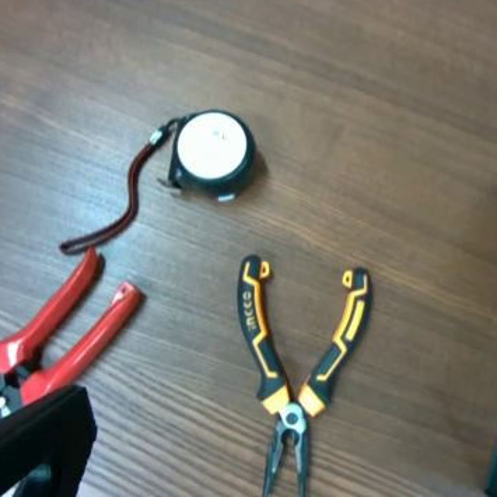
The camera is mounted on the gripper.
> Which side of the orange-and-black pliers near x=275, y=392 would I tap, right or left as seen in the image, to move it closer to the red pliers near x=10, y=384?
Right.
> If the red pliers near x=10, y=384 were packed so it is in the same image column as the orange-and-black pliers near x=275, y=392, would that mean pushing it left?
No.
